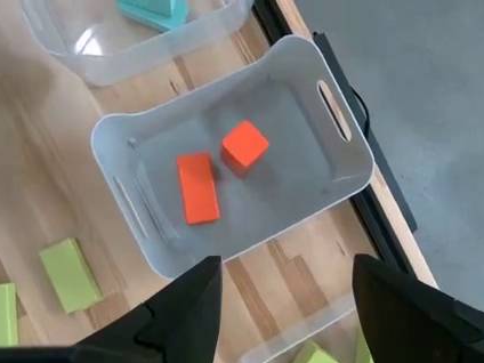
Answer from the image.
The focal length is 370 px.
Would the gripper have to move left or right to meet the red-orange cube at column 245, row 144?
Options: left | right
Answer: left
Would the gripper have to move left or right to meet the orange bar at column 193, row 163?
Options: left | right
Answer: left
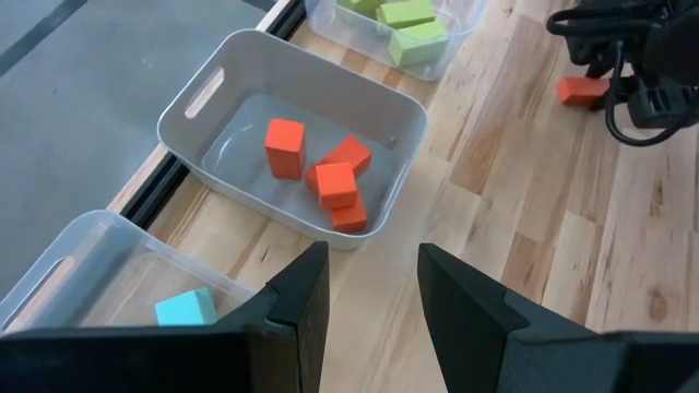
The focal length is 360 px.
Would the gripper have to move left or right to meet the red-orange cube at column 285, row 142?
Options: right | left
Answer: left
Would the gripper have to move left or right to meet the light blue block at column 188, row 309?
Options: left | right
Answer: left
